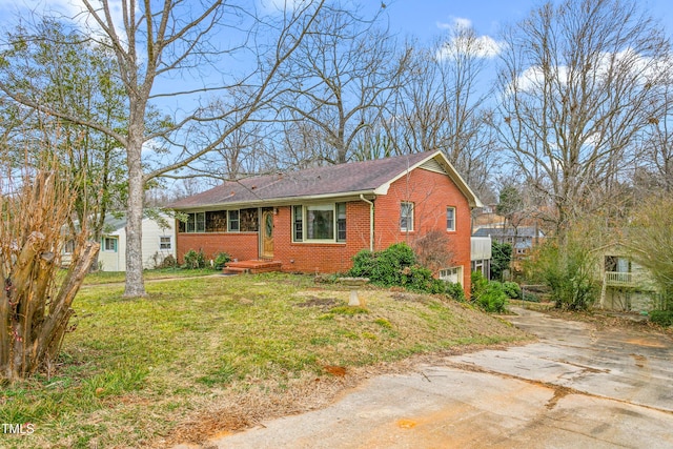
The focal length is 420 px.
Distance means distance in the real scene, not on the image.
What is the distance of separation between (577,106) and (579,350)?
18008mm

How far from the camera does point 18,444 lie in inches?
108

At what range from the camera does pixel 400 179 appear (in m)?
13.8

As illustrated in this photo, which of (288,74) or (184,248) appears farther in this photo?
(184,248)

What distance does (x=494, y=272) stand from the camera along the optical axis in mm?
27078

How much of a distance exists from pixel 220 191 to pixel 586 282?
1589cm

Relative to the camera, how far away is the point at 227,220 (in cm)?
1767

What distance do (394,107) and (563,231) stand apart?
44.8 ft

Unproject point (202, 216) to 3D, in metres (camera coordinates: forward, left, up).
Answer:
(18.88, 6.04, 0.38)

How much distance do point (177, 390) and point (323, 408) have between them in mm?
1358

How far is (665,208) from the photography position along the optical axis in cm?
1137

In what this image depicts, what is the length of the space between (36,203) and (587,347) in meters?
9.59

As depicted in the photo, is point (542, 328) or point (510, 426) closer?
point (510, 426)

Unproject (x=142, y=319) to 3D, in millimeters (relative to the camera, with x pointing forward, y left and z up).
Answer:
(6605, 3057, -1491)

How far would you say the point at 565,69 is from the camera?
2198cm

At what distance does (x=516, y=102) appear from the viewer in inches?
924

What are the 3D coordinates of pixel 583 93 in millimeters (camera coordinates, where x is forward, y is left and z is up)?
(21359, -12565, 6698)

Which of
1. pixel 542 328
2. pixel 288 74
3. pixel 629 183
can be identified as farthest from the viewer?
pixel 629 183

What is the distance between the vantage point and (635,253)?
1265cm

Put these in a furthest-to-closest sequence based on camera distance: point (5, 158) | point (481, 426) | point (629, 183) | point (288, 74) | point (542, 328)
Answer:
point (629, 183)
point (542, 328)
point (288, 74)
point (5, 158)
point (481, 426)

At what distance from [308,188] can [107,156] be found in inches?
299

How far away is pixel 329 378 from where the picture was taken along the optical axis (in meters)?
4.52

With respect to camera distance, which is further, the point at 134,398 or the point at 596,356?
the point at 596,356
